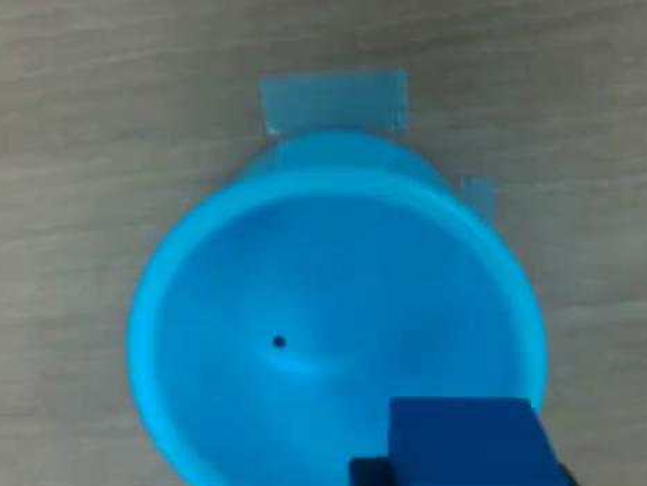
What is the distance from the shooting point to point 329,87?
25.4 centimetres

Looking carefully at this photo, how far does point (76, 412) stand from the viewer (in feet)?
0.977

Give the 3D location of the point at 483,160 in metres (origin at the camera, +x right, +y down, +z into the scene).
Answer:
(0.049, -0.025, 0.260)

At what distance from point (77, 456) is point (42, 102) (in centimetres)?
12.9

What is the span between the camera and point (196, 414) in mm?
227

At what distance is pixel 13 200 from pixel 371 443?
13.8 cm

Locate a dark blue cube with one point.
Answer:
(473, 471)

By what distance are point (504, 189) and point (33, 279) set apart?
0.514 feet

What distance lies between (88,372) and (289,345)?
0.072 metres

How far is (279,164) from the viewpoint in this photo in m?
0.201

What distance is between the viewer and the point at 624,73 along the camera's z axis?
0.249 metres

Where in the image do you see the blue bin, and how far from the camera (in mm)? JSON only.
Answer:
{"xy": [260, 303], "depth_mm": 273}

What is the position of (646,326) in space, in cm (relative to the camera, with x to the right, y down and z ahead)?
(10.3, 2.6, 27.7)

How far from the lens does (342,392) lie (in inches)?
10.74

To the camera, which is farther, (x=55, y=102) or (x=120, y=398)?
(x=120, y=398)

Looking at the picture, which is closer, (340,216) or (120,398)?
(340,216)

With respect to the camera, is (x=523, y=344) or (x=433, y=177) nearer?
(x=523, y=344)

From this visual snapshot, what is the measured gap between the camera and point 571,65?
0.817 ft

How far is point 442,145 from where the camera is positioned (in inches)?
10.19
